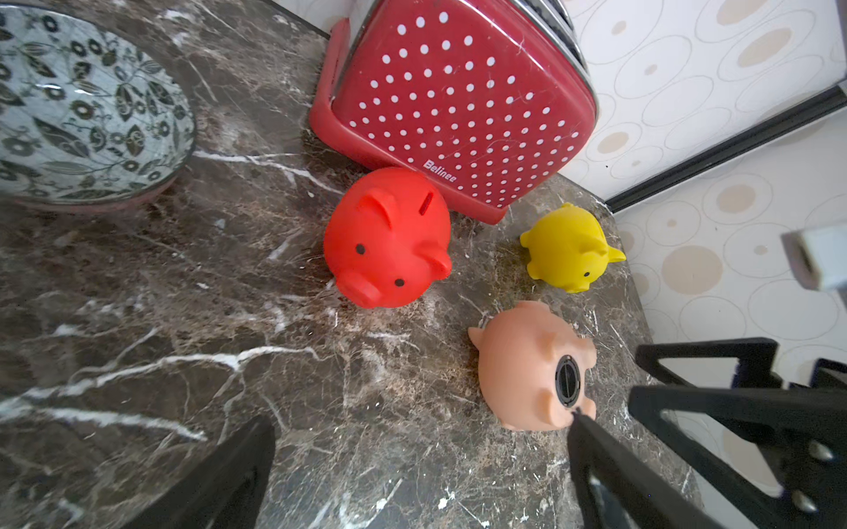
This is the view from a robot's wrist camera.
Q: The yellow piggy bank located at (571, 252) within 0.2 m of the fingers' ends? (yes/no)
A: no
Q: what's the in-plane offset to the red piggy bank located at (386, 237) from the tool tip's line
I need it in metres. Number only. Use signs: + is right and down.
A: (-0.023, -0.009)
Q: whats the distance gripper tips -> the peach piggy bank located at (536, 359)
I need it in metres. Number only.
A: 0.210
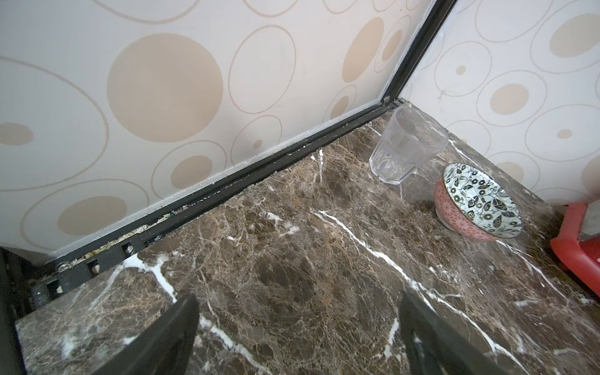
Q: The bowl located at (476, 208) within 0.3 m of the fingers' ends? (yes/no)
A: no
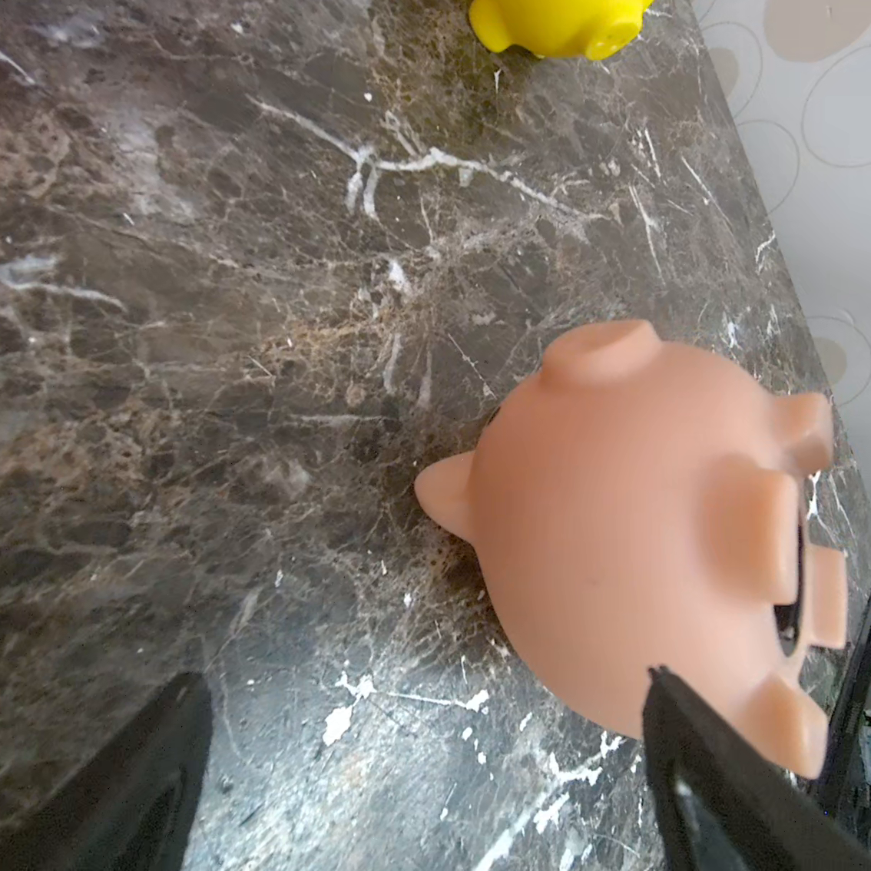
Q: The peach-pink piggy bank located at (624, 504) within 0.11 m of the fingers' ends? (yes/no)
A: yes
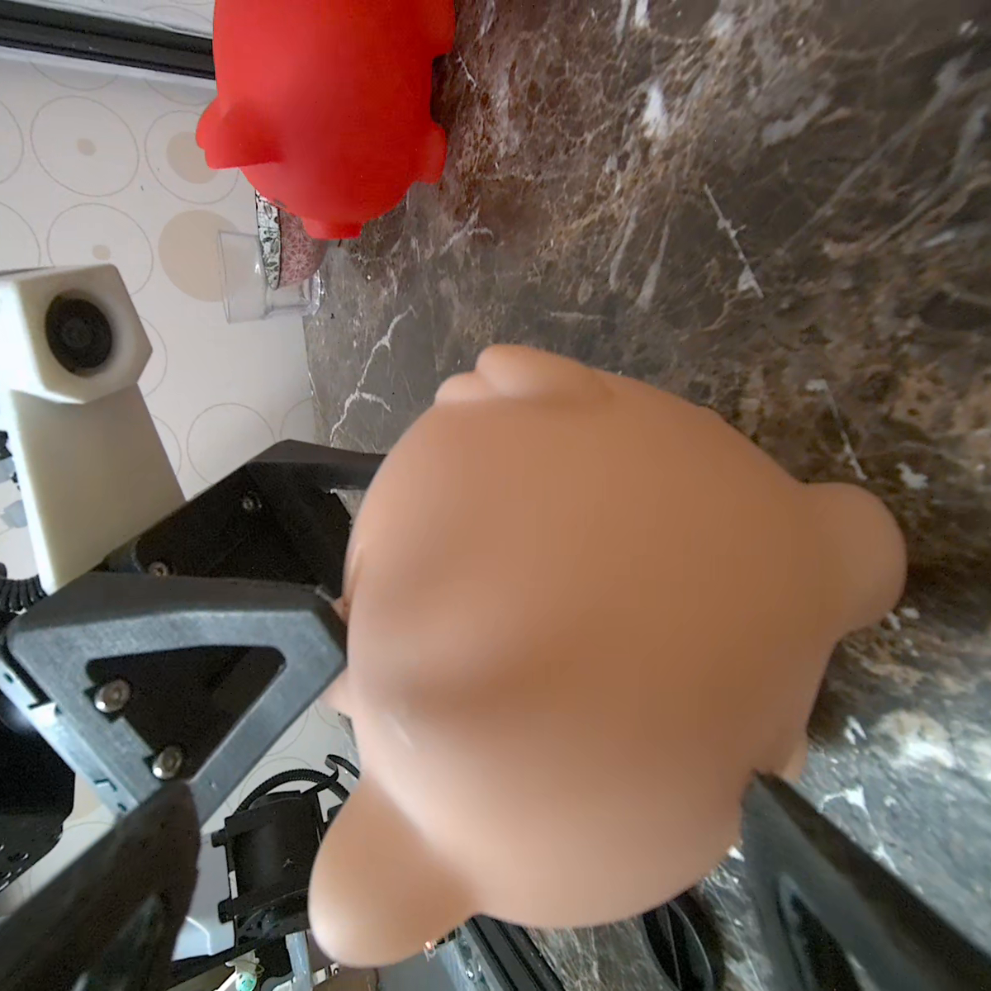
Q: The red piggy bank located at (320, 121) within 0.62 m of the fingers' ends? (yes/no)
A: yes
